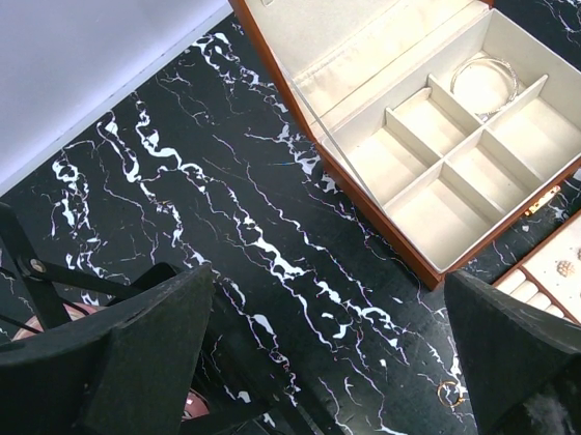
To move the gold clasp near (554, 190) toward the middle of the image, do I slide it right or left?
Left
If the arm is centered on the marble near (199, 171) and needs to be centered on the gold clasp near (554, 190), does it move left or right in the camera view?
Right
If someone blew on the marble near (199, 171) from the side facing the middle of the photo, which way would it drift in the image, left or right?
Left
